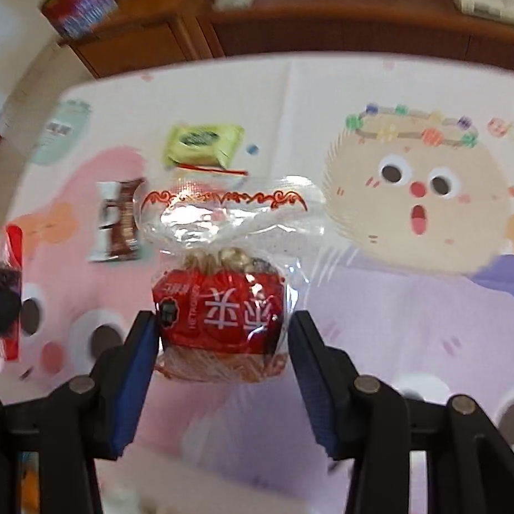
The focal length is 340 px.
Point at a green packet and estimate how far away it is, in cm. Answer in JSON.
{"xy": [202, 142], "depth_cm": 30.8}
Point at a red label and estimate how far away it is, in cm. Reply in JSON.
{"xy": [222, 309], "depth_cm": 10.6}
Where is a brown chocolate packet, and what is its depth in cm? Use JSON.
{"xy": [119, 220], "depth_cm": 30.2}
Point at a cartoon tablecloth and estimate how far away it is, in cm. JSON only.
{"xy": [417, 293], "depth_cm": 21.7}
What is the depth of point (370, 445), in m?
0.055
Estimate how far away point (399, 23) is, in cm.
77.4
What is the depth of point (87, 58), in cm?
106.6
